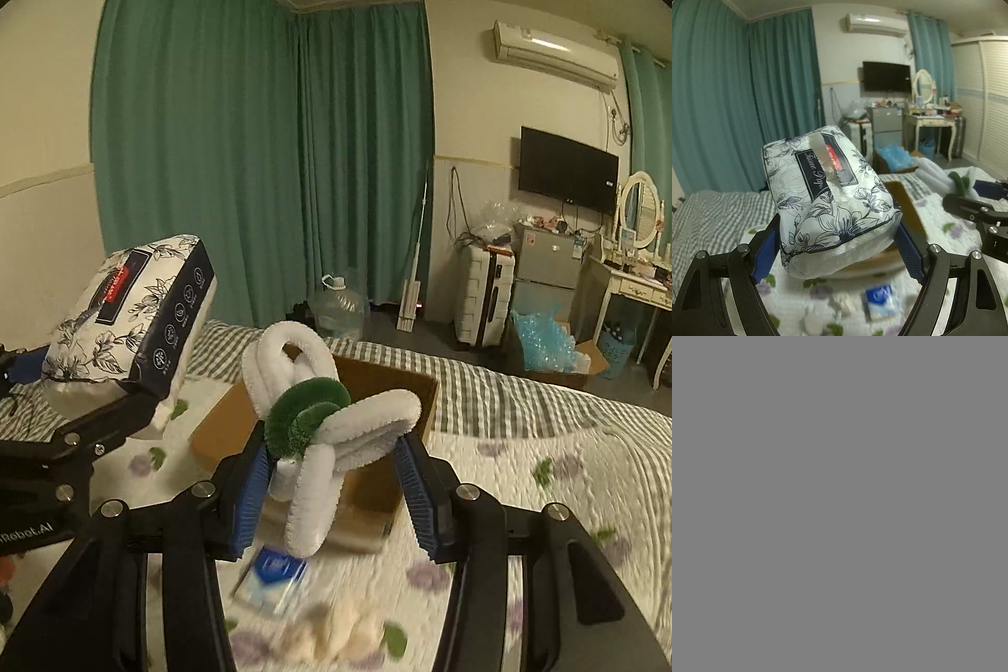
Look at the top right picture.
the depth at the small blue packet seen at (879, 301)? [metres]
0.209 metres.

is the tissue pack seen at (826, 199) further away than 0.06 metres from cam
Yes.

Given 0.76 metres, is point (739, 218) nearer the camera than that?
Yes.

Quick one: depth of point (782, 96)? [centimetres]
182.6 centimetres.

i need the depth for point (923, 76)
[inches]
70.5 inches.

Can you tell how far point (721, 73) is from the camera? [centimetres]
94.5 centimetres.

